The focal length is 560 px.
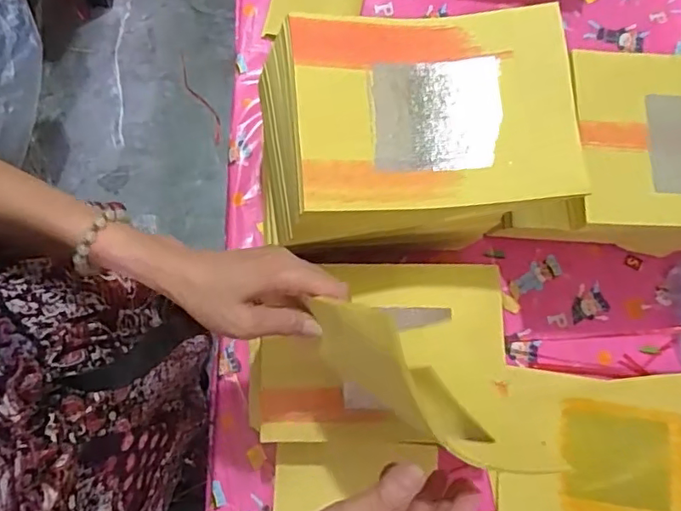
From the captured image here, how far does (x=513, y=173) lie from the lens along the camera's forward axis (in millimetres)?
451

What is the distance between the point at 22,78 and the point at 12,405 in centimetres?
94.3

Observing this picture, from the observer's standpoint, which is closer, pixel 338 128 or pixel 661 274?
pixel 338 128

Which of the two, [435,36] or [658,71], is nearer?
[435,36]

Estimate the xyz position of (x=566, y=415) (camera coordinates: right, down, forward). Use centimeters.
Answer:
(24.6, 17.2, 66.2)

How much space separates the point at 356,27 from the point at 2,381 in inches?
13.80

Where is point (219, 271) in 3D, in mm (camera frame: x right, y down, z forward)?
(-84, 10, 380)

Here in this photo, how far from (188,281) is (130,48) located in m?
1.261

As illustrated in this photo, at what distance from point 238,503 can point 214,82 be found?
110.3cm

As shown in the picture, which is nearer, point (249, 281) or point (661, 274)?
point (249, 281)

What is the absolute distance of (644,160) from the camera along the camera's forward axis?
51.4 cm

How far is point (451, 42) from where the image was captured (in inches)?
18.02

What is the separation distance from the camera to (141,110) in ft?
4.565

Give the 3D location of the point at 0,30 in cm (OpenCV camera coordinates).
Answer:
(-63.3, -41.8, 95.1)

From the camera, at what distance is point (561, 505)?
645 mm

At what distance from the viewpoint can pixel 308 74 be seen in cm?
42.5

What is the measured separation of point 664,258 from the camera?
0.700m

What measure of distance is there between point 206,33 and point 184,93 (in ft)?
0.581

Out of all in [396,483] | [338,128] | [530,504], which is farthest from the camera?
[530,504]

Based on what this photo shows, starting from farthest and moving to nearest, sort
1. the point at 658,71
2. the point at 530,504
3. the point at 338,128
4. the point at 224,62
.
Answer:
the point at 224,62 → the point at 530,504 → the point at 658,71 → the point at 338,128

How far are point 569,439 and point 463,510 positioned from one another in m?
0.288

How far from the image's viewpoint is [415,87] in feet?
1.488

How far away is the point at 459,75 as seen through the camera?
458 mm
